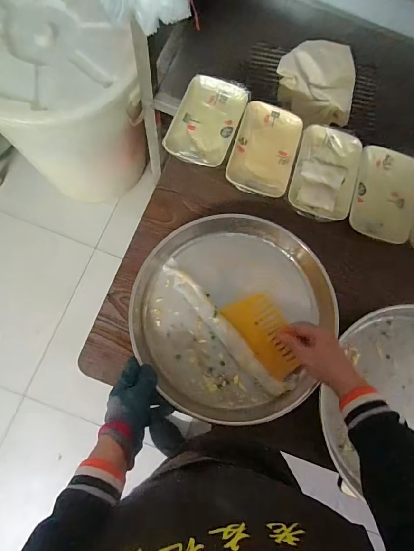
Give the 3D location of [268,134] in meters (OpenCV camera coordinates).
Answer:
(0.124, -0.286, 0.676)

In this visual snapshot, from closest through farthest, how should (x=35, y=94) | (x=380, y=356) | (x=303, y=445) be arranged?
(x=303, y=445), (x=380, y=356), (x=35, y=94)

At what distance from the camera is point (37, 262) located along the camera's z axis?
132.1 cm

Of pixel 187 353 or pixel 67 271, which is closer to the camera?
pixel 187 353

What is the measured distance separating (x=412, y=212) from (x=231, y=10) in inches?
32.82

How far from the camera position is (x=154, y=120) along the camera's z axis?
0.918m

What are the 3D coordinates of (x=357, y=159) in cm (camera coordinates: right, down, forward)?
(29.8, -23.0, 66.0)

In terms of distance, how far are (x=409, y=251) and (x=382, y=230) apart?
0.062 meters

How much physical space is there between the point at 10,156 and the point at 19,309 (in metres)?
0.587

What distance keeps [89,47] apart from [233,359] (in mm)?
851

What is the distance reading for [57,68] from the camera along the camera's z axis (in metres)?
0.824

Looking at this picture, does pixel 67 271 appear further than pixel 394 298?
Yes

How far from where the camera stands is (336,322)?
571 mm

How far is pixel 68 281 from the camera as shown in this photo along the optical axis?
51.74 inches

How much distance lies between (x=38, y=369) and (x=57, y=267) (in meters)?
0.393

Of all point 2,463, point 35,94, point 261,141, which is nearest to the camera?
point 261,141

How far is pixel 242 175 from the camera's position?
64.5cm

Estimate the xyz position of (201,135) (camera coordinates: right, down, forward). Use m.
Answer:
(-0.012, -0.279, 0.663)

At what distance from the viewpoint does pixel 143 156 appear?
1296 mm

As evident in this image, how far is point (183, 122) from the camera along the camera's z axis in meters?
0.658

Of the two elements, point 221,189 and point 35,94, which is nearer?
point 221,189

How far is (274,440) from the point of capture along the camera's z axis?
1.793ft

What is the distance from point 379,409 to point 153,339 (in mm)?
358
